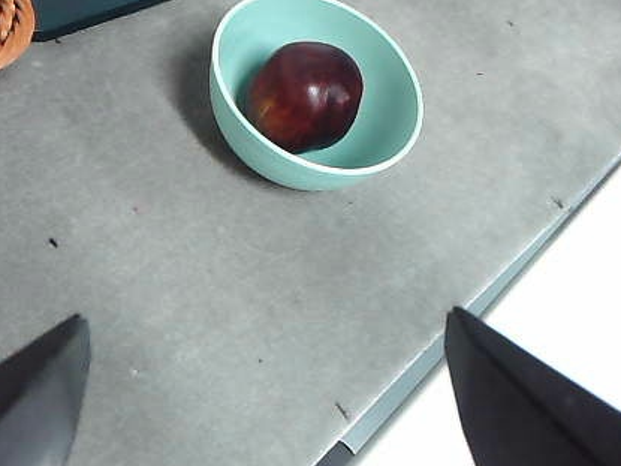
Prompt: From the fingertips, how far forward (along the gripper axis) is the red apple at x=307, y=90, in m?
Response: 0.236 m along the approach axis.

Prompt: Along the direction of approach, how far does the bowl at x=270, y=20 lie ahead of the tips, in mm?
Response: Around 293 mm forward.

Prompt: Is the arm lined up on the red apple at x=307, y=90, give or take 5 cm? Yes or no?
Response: yes

